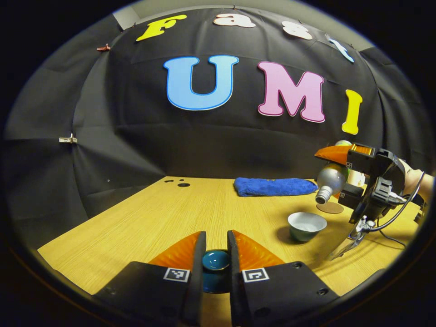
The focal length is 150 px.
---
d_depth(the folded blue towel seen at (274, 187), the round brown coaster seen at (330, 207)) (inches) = 7.4
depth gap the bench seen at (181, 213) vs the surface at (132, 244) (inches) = 5.9
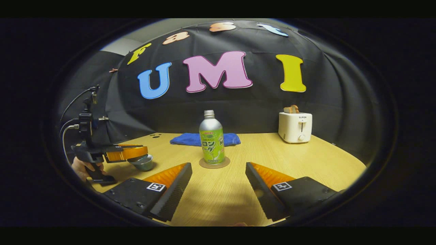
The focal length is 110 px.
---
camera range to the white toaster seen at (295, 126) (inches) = 15.2
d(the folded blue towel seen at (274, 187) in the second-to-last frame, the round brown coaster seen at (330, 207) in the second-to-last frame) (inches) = 9.4
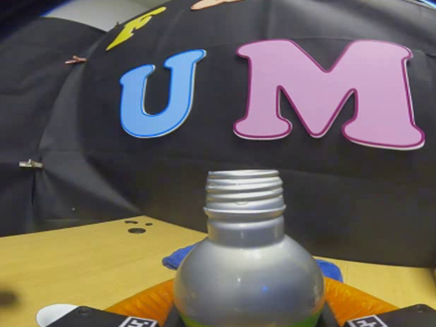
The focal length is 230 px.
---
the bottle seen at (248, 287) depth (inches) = 2.6
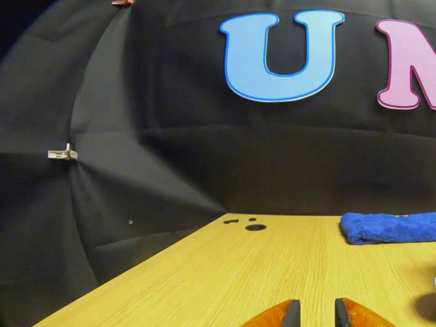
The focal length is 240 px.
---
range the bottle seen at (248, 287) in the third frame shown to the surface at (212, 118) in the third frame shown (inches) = 18.6
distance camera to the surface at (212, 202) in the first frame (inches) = 16.8
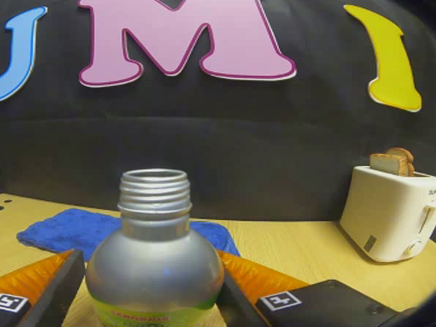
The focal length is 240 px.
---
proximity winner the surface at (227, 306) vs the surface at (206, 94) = surface at (227, 306)
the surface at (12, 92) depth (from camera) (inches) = 13.1
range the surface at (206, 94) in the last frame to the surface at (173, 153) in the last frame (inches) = 5.3
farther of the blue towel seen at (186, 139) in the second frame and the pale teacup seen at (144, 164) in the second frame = blue towel
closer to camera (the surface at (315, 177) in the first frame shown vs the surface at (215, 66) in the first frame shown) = surface at (215, 66) in the first frame shown
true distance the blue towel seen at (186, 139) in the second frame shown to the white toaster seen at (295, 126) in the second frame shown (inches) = 20.8
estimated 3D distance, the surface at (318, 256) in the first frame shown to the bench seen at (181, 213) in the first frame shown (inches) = 12.9
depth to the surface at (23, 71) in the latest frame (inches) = 12.7
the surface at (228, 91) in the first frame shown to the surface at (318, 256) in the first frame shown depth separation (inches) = 15.9
